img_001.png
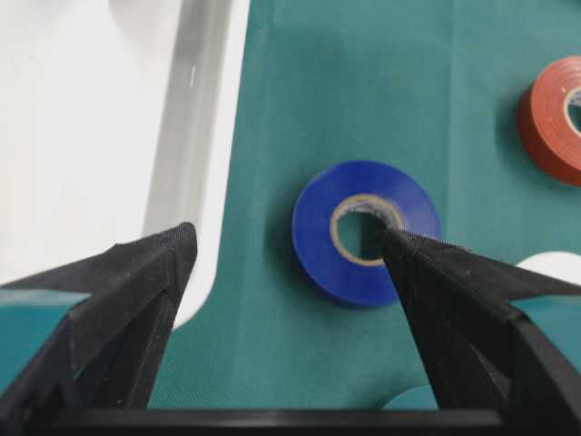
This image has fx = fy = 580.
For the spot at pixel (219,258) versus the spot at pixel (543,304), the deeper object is the spot at pixel (219,258).
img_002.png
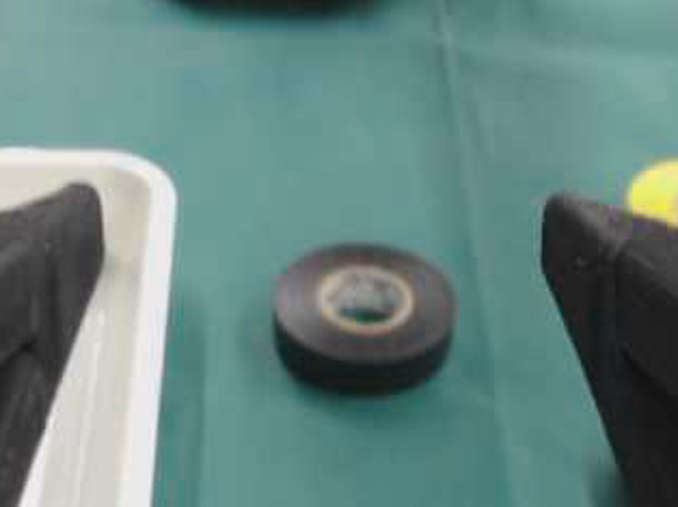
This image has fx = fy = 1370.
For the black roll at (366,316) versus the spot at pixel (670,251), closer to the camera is the spot at pixel (670,251).
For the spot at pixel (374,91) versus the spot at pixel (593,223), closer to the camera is the spot at pixel (593,223).
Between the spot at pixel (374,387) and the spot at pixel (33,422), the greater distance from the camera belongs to the spot at pixel (374,387).
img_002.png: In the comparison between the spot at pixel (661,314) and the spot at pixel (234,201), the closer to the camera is the spot at pixel (661,314).
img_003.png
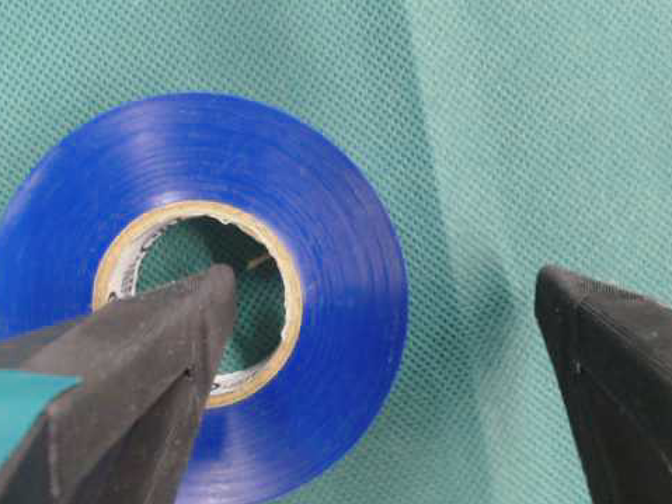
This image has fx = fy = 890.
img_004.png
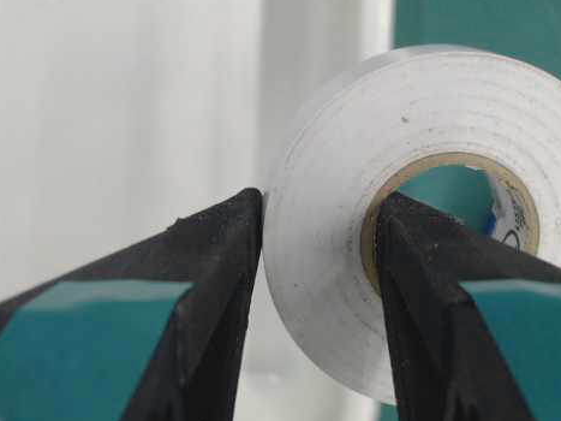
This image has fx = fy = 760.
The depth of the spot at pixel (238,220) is 0.127 meters.
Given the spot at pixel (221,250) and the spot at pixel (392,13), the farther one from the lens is the spot at pixel (392,13).
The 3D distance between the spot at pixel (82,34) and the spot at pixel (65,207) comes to 0.057 meters.
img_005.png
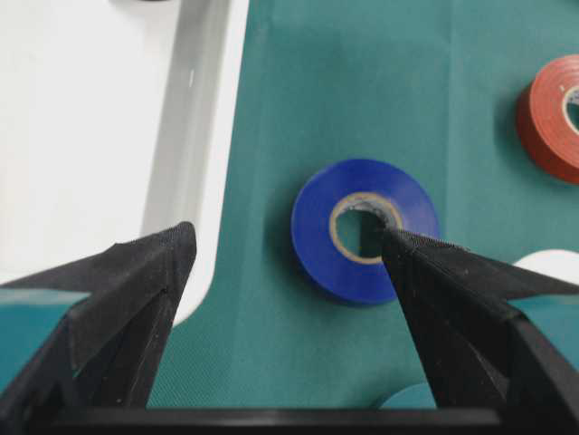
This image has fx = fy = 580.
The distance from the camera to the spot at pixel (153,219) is 0.290 meters.
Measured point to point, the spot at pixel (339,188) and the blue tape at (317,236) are 0.028 meters apart.
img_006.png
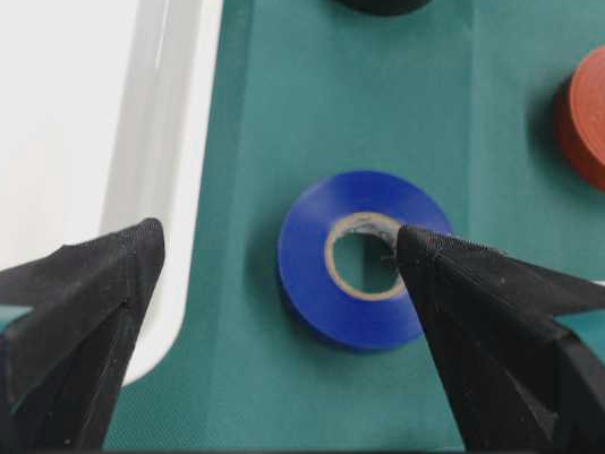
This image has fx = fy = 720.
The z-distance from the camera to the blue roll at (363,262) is 0.310 meters.
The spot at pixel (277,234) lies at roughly 0.308 meters from the camera.
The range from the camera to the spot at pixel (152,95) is 0.318 meters.
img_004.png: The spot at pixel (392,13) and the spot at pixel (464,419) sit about 0.193 meters from each other.
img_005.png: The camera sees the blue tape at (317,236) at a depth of 0.281 meters.
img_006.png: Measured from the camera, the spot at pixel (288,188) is 0.315 meters away.
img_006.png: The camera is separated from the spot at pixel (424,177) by 0.327 meters.
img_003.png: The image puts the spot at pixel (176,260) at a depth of 0.177 meters.
